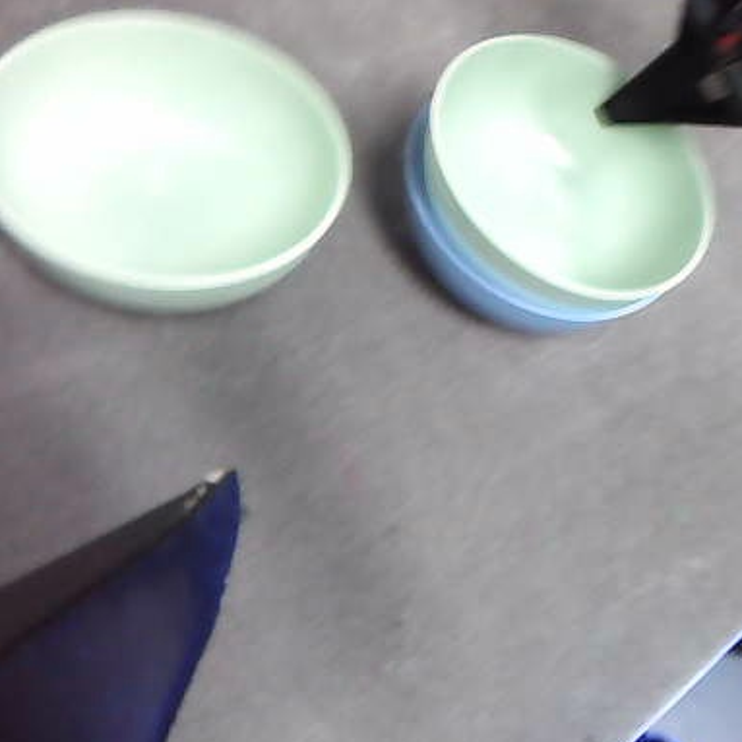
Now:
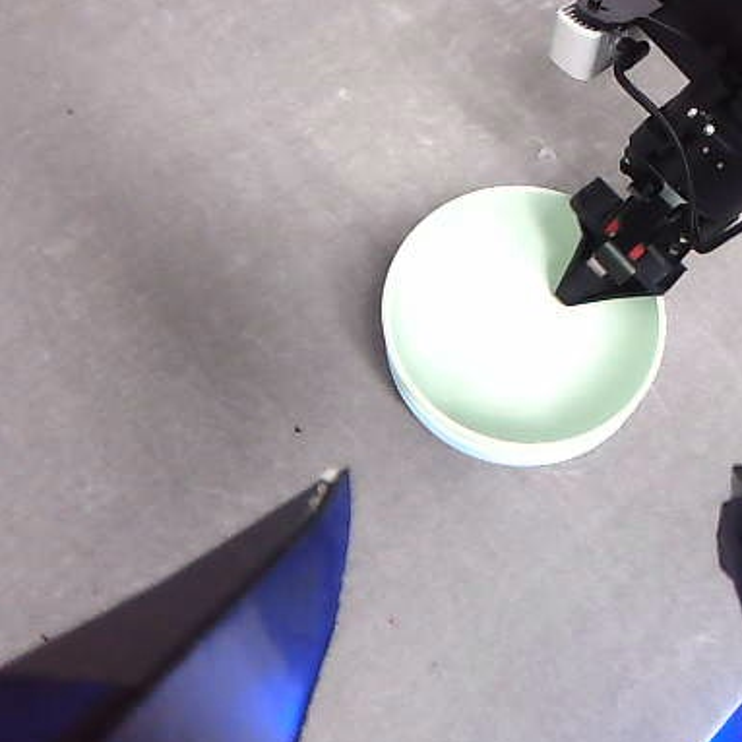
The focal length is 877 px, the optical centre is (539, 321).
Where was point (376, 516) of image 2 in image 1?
[347, 359]
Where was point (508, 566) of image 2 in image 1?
[490, 444]
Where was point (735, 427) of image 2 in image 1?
[740, 363]
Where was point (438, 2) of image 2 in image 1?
out of view
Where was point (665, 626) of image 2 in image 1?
[658, 543]
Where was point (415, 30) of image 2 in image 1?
out of view
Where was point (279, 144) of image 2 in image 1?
out of view
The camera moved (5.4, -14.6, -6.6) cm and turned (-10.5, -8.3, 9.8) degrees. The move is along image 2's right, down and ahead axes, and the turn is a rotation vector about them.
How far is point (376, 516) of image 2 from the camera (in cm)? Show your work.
Same point in image 1: (347, 359)
Lens distortion: small
Corrected for the turn = (347, 359) rotated by (10.5, 8.3, -9.8) degrees = (471, 220)
Shift in y = 220 − 516 = -296 px
Pixels from centre = 220 − 321 = -101 px
Depth = (focal length × move down − pixels from centre × move ahead) / shift = (877 × (-14.6) − (-101) × (-6.6)) / (-296) = (-12804.2 − 666.6) / (-296) = -13470.8 / (-296) = 45.5 cm
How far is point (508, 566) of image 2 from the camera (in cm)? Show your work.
Same point in image 1: (490, 444)
Lens distortion: small
Corrected for the turn = (490, 444) rotated by (10.5, 8.3, -9.8) degrees = (625, 279)
Shift in y = 279 − 566 = -287 px
Pixels from centre = 279 − 321 = -42 px
Depth = (focal length × move down − pixels from centre × move ahead) / shift = (877 × (-14.6) − (-42) × (-6.6)) / (-287) = (-12804.2 − 277.2) / (-287) = -13081.4 / (-287) = 45.6 cm
